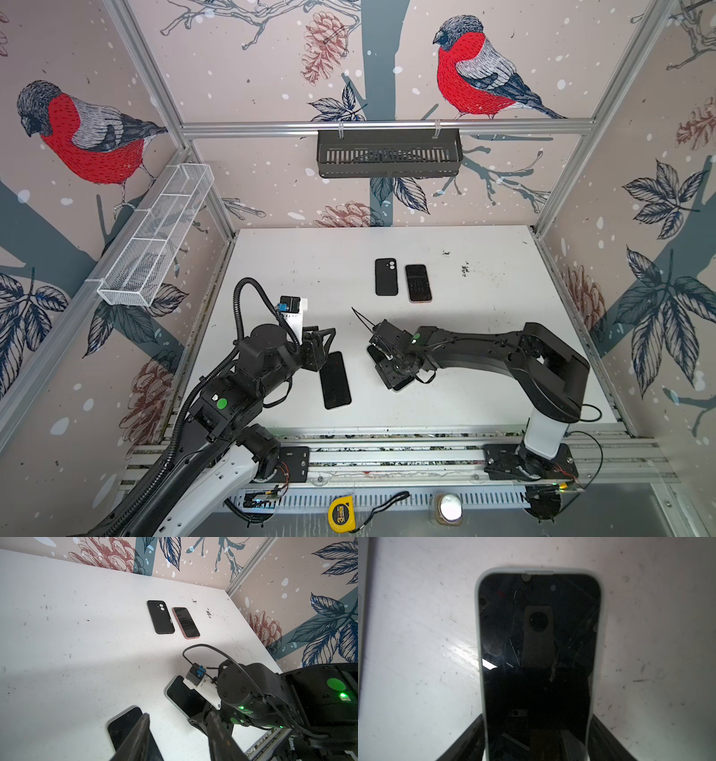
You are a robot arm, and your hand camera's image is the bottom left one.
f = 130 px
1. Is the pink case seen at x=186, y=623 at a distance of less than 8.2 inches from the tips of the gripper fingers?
no
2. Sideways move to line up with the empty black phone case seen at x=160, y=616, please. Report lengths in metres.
left: 0.060 metres
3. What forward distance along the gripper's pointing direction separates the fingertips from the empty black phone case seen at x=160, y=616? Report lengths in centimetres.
40.9 centimetres
